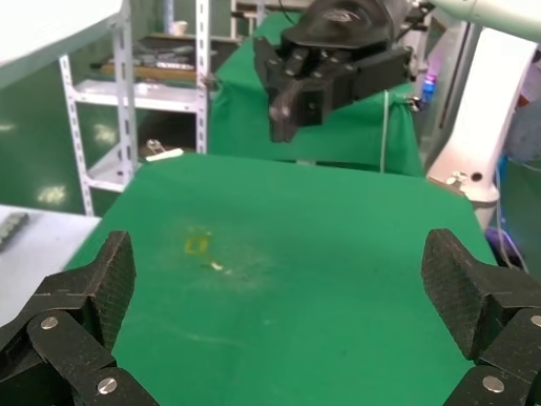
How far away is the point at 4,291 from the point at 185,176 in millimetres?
346

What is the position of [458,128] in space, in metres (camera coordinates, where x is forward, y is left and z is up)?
(1.627, -0.650, 0.256)

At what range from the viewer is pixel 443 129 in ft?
5.893

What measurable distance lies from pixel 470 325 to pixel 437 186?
774 mm

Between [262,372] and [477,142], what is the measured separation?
1.393 metres

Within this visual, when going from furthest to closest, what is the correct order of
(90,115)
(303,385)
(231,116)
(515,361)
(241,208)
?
(90,115), (231,116), (241,208), (303,385), (515,361)

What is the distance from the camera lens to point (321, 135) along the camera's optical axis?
137.7cm

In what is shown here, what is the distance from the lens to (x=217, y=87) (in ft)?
4.420

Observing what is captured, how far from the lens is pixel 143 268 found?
0.594 meters

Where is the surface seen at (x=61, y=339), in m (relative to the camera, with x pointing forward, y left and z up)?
(0.097, 0.046, -0.030)

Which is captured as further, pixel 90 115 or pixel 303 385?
pixel 90 115

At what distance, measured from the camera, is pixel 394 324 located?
0.552 m

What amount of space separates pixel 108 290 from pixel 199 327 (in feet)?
1.348

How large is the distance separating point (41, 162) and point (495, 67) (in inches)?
76.99

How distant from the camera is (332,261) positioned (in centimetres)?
64.4

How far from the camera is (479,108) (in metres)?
1.573

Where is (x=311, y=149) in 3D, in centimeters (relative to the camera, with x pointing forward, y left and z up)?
(141.2, -12.3, 16.1)

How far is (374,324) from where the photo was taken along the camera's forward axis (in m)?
0.551

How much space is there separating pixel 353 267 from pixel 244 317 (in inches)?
7.11

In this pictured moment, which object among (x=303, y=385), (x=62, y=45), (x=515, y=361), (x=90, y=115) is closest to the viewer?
(x=515, y=361)

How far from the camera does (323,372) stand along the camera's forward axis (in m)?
0.483

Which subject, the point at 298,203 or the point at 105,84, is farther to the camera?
the point at 105,84

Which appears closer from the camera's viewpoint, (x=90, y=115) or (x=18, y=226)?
(x=18, y=226)
